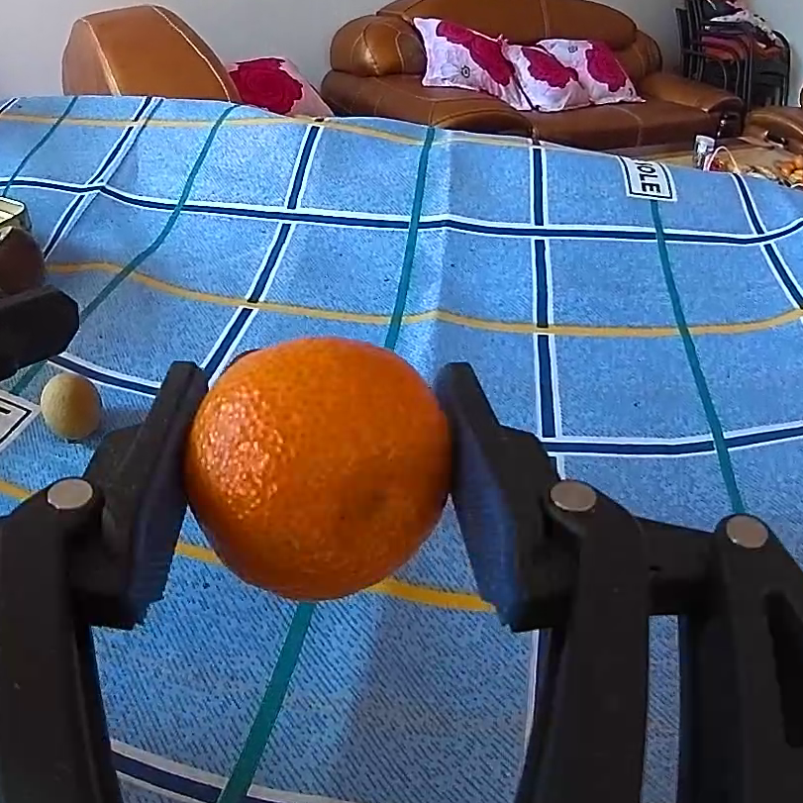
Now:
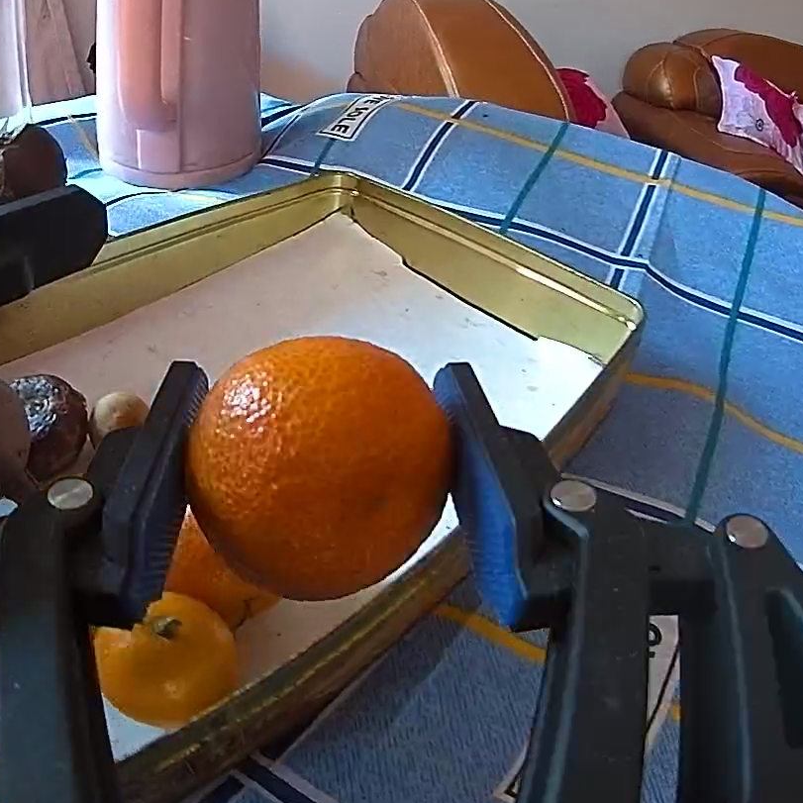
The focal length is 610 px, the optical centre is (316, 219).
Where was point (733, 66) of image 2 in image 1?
[434, 24]
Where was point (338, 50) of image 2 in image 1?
[52, 83]
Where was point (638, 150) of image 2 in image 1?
[129, 102]
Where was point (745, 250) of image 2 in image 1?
[198, 155]
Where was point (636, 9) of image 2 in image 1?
out of view
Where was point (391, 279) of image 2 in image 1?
out of view
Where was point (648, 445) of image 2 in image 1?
hidden
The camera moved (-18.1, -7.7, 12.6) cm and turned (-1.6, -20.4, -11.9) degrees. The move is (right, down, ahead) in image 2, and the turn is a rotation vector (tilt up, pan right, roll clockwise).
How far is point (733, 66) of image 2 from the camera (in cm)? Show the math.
Match in image 1: (434, 24)
Lens distortion: too large to triangulate
Estimated depth ≈ 200.1 cm
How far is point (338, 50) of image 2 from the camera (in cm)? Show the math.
Match in image 1: (52, 83)
Lens distortion: too large to triangulate
Estimated depth ≈ 248.5 cm
